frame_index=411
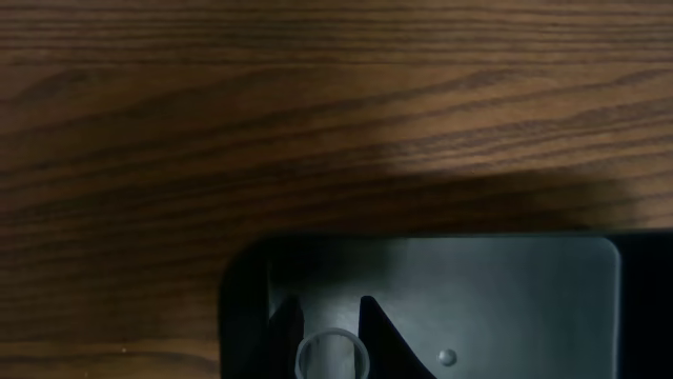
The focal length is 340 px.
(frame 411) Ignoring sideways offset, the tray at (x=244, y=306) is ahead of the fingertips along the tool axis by 4.0 cm.
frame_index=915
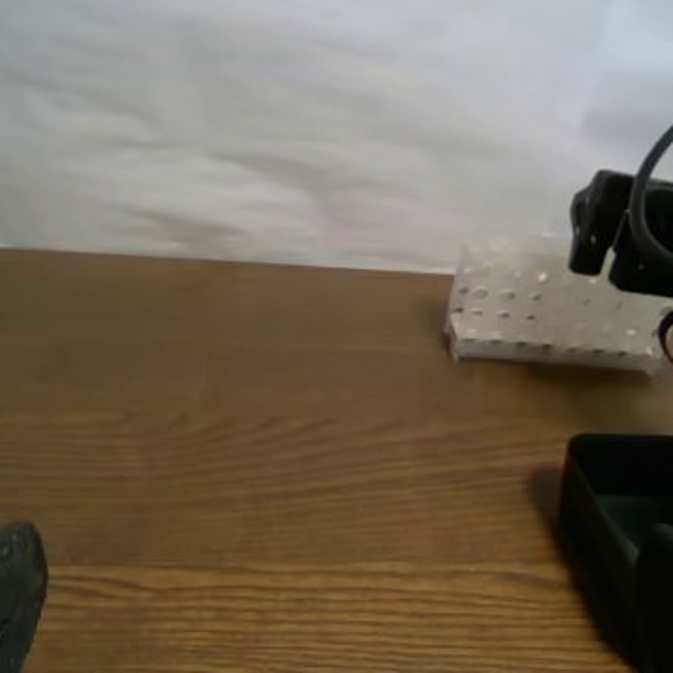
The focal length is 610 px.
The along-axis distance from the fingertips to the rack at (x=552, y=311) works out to 38.4 cm.
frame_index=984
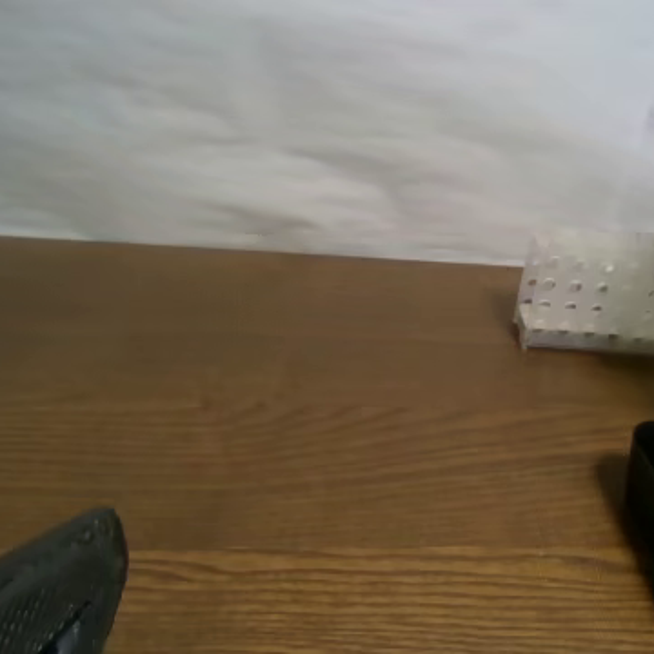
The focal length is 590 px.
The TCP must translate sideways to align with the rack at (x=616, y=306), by 14.9 cm to the right.
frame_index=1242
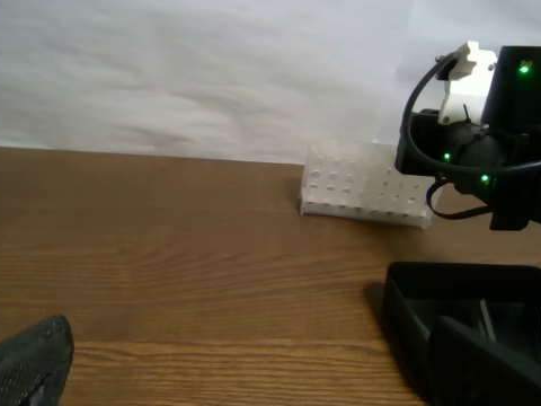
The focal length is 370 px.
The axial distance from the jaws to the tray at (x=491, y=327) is 19.8 cm.
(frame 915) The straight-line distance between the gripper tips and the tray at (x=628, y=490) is 33.1 cm.
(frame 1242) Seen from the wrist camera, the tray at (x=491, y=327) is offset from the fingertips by 22.0 cm to the right.
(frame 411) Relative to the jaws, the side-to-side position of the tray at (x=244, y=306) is 4.1 cm to the left.
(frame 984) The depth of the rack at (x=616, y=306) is 48.7 cm.
